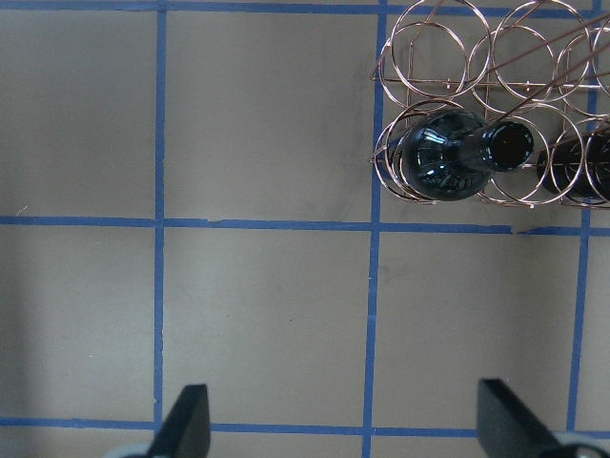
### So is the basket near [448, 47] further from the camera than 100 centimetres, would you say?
No

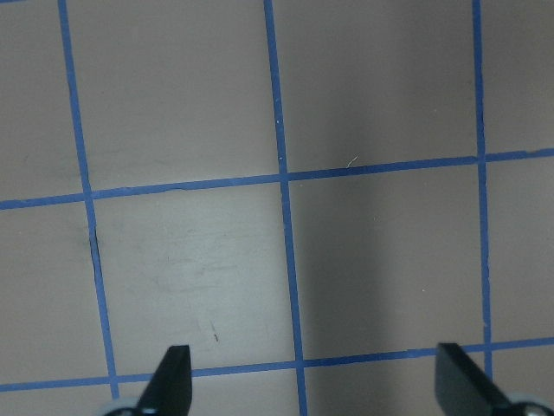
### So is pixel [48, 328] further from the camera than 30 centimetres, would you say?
Yes

